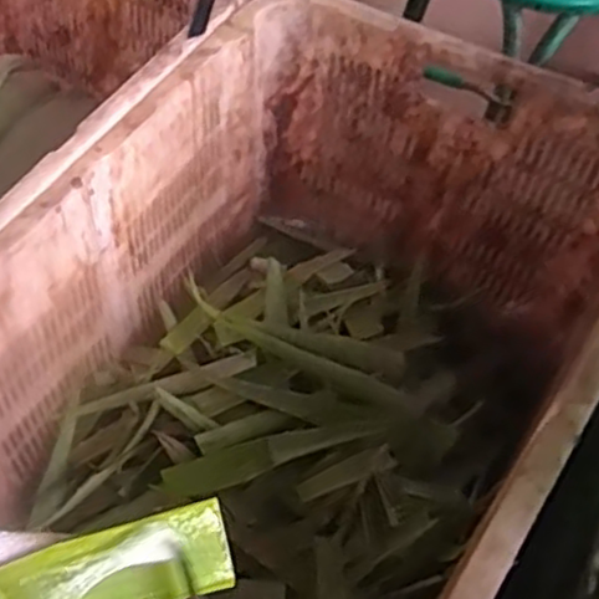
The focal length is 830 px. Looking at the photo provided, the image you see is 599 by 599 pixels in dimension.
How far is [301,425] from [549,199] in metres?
0.38

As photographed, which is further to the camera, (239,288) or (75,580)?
(239,288)

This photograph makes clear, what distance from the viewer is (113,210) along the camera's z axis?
2.665 ft

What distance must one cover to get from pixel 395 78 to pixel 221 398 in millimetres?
393

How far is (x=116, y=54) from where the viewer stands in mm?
1165

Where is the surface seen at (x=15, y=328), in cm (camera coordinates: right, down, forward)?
(-25.9, 2.5, 73.6)

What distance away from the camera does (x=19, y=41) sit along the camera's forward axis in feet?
4.04

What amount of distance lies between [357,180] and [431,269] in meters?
0.15

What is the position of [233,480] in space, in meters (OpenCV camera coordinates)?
(-0.062, 0.169, 0.764)

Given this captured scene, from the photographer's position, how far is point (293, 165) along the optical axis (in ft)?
3.61

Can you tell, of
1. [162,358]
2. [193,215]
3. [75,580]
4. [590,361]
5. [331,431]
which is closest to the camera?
[75,580]

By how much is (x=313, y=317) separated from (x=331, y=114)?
10.59 inches

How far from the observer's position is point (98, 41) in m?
1.17

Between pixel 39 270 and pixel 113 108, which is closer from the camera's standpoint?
pixel 39 270

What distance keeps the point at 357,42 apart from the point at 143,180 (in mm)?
283

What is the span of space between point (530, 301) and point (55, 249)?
22.80 inches

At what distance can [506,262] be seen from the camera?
3.422ft

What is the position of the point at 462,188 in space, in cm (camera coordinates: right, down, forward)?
(17.8, -12.0, 100.3)

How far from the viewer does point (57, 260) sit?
29.52 inches

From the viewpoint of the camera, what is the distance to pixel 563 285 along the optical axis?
101.3 centimetres

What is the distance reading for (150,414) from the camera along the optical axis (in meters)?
0.83

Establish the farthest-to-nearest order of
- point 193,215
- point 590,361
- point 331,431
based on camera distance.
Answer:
point 193,215, point 331,431, point 590,361

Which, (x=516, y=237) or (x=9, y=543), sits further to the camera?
(x=516, y=237)
